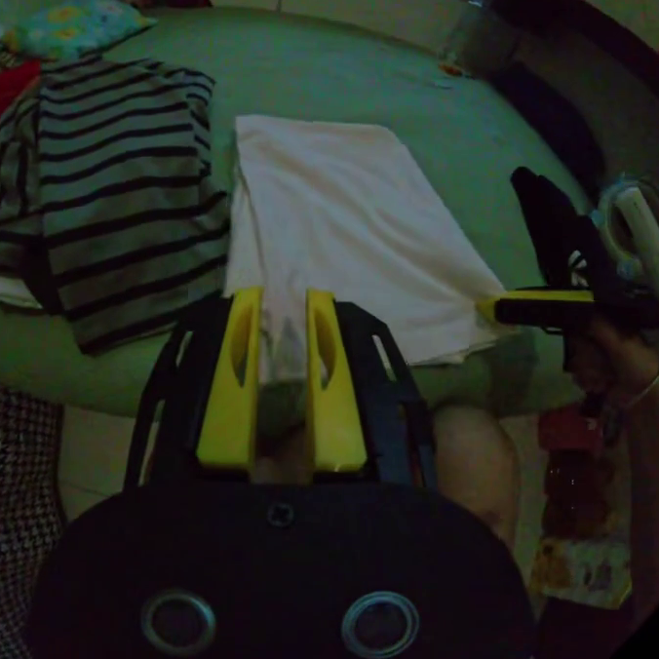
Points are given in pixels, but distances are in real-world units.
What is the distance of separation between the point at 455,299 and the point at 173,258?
418mm

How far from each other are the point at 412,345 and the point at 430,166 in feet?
1.38

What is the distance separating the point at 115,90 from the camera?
0.745 ft

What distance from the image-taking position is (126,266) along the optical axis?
10.18 inches

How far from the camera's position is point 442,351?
0.38 m

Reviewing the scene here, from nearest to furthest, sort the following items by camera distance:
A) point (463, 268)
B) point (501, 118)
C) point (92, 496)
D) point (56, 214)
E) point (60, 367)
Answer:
point (56, 214), point (60, 367), point (463, 268), point (92, 496), point (501, 118)

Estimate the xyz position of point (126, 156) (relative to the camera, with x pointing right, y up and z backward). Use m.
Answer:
(-0.249, 0.217, -0.235)

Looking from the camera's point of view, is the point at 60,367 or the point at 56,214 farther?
the point at 60,367

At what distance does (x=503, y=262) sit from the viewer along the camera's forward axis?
48.5 centimetres

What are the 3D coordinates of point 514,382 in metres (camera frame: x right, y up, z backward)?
(0.346, -0.101, -0.448)

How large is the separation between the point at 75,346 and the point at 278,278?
0.30 m

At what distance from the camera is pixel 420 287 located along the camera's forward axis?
1.328ft

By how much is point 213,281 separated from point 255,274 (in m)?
0.06

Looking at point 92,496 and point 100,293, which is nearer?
point 100,293

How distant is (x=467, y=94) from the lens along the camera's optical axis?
87.5cm

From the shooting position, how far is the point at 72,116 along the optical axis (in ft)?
0.64

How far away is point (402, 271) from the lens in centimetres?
40.6

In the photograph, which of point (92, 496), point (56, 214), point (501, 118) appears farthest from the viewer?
point (501, 118)

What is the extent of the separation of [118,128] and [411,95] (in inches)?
34.17

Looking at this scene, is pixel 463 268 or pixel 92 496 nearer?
pixel 463 268

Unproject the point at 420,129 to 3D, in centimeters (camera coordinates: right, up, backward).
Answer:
(25.8, 51.1, -58.2)

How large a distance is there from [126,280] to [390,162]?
519 mm

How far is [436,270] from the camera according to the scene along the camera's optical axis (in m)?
0.42
